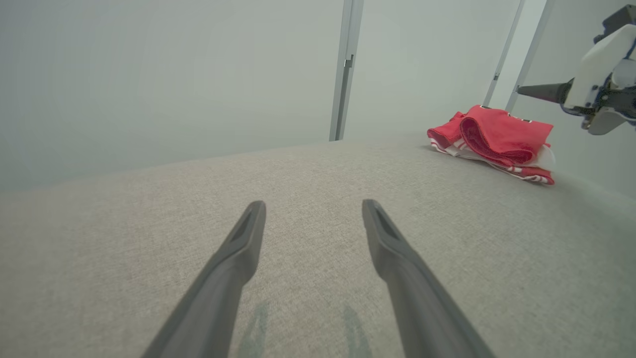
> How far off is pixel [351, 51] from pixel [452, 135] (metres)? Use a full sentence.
The segment joining pixel [452, 135] and pixel [351, 51] has a length of 0.455m.
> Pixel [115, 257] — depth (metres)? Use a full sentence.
The z-distance from the camera to pixel [115, 257] is 0.149m.
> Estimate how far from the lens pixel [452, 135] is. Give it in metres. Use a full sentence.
The distance from the camera to pixel [452, 135] is 0.389m.
